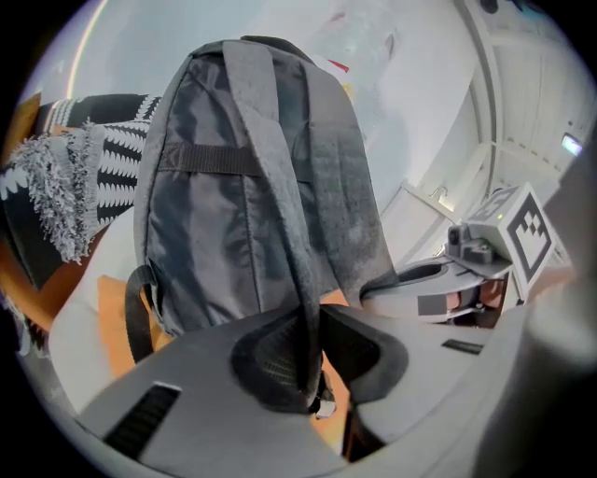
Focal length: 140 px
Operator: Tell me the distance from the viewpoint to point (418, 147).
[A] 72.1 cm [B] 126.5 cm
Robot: A
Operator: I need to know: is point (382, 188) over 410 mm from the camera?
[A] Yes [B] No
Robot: A
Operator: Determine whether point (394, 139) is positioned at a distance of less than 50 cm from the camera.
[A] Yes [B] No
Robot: B
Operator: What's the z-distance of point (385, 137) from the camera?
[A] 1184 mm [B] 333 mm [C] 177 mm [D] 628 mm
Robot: D
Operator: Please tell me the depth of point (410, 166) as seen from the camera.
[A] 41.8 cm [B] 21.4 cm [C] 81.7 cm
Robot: C
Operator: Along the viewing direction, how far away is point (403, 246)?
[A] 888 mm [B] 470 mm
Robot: A
